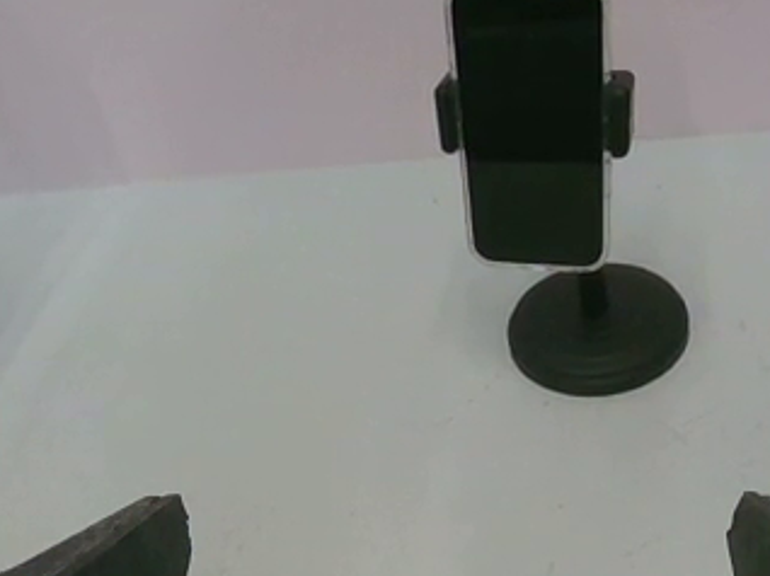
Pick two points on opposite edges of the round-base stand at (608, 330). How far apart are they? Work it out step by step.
Physical span: about 10.9 cm
Edge pixels: (509, 330), (688, 330)
Apparent span = 688 - 509 = 179 px
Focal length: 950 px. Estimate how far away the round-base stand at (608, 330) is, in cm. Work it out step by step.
Distance = focal length * physical span / apparent span = 950 * 10.9 / 179 = 57.8 cm
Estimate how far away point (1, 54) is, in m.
0.783
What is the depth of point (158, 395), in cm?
62.8
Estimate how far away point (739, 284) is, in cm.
60.2
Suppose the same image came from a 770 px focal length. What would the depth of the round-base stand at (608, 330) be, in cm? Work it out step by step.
Distance = focal length * physical span / apparent span = 770 * 10.9 / 179 = 46.9 cm
